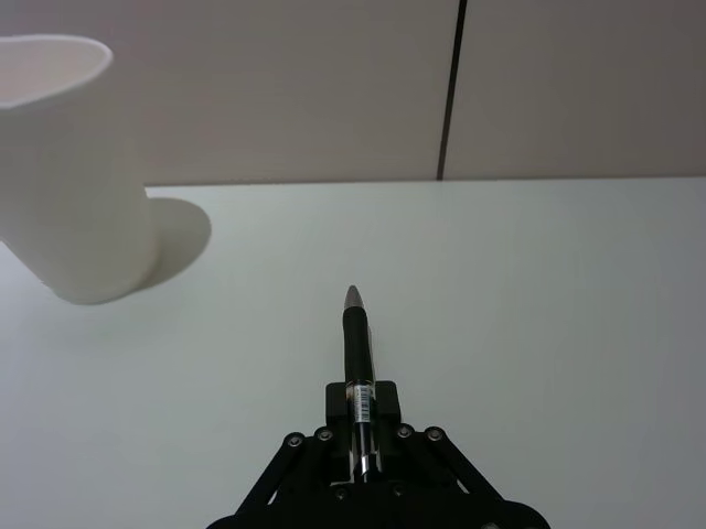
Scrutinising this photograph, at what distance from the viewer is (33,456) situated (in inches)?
7.60

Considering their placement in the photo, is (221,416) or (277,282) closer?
(221,416)

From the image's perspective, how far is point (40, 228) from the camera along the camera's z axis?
196 mm

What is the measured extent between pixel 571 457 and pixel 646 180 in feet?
0.730

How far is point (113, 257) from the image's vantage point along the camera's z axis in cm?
22.1

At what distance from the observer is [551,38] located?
0.251 metres

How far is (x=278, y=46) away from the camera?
0.253 meters

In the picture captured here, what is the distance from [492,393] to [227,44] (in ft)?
0.790

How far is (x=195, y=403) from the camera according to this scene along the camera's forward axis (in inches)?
8.16

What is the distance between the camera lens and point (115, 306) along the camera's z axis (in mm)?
242

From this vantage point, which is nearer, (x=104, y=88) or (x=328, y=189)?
(x=104, y=88)

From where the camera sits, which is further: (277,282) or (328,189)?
(328,189)

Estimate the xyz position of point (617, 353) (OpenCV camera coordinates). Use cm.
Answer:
(13.6, 4.5, 22.0)

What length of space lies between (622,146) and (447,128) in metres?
0.125

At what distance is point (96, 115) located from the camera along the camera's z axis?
0.178 metres

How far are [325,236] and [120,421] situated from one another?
0.151 m

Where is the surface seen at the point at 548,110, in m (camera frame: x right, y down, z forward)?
(0.129, -0.101, 0.281)
